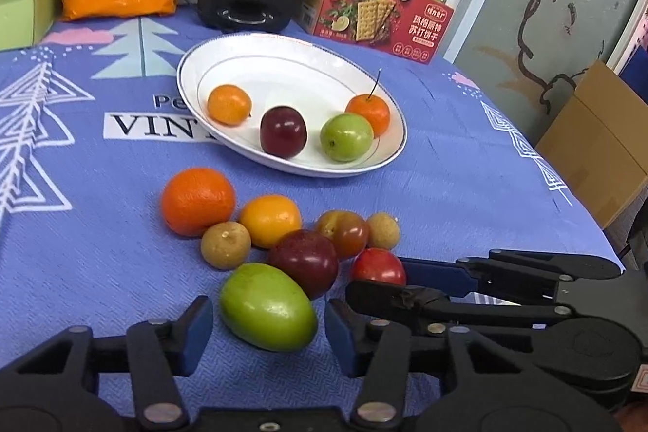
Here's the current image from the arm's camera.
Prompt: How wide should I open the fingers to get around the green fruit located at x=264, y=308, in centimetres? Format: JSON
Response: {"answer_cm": 4.4}

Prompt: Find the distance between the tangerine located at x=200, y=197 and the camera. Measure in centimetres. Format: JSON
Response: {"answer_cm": 18.1}

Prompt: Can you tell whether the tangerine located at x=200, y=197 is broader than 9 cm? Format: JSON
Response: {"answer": false}

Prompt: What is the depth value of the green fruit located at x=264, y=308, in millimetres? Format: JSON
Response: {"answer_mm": 143}

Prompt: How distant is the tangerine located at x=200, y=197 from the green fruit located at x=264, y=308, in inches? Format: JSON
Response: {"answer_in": 2.7}

